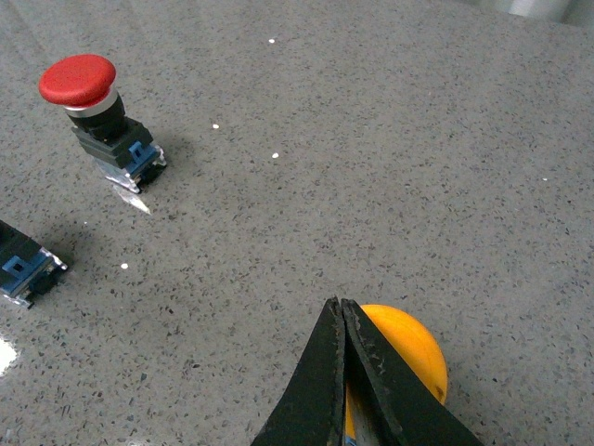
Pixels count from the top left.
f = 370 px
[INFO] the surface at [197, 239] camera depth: 8.7in
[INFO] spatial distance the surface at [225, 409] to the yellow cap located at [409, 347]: 4.3in
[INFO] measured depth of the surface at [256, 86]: 11.7in
